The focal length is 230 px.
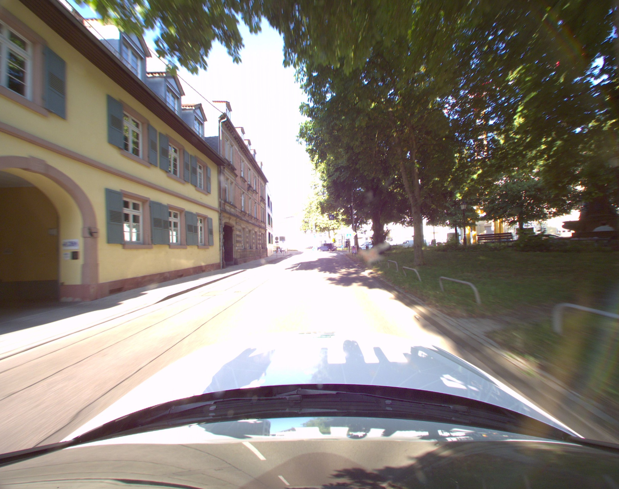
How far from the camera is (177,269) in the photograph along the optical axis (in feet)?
38.9

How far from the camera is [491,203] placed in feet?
88.9

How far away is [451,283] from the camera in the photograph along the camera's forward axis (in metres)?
6.85

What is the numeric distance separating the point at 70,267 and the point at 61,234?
5.85ft

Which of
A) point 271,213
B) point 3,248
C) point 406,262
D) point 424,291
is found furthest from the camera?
point 271,213

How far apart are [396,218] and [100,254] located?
2022 centimetres

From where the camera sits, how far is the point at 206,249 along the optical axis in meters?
15.0

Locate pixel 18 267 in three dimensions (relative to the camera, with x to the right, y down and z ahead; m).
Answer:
(-10.41, 0.85, 8.16)

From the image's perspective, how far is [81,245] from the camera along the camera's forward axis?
738 centimetres

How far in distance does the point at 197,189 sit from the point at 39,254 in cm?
748

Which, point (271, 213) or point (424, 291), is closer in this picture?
point (424, 291)

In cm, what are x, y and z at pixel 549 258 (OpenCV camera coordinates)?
(848, 54, 835)

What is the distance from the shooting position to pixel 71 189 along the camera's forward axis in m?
6.95

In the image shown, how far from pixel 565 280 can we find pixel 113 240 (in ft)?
44.4

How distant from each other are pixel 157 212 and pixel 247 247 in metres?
14.0

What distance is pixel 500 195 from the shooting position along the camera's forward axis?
26388 mm

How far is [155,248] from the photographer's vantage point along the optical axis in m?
10.4

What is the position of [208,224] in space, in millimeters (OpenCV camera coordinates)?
(-7028, -1198, 15402)

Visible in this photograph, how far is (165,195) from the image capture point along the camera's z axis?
11.3 meters

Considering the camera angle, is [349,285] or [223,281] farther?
[223,281]

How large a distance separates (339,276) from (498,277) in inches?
241

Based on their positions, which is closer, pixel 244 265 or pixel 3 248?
pixel 3 248

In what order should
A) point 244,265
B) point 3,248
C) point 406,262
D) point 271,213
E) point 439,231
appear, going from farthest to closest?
point 439,231 > point 271,213 > point 244,265 > point 406,262 > point 3,248
